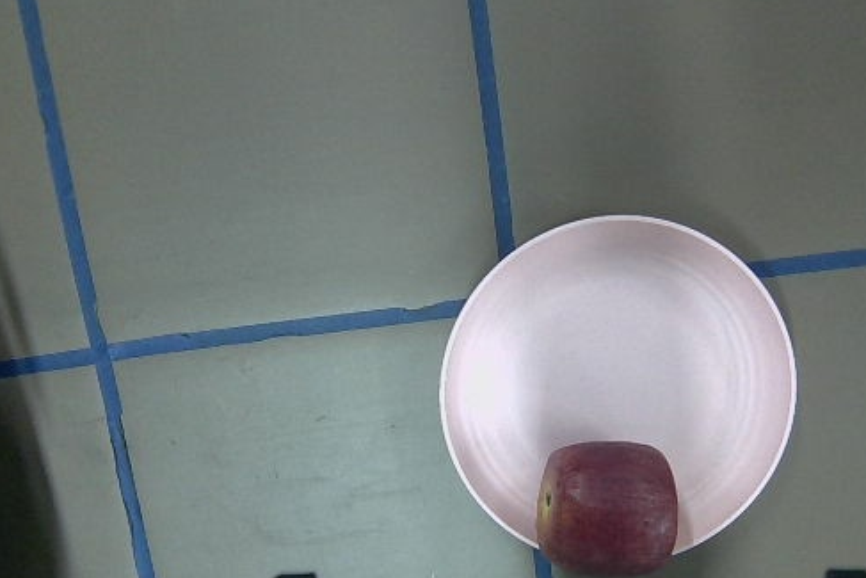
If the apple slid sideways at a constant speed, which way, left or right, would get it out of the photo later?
left
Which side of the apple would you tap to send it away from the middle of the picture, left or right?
left
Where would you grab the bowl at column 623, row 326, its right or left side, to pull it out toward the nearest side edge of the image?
right
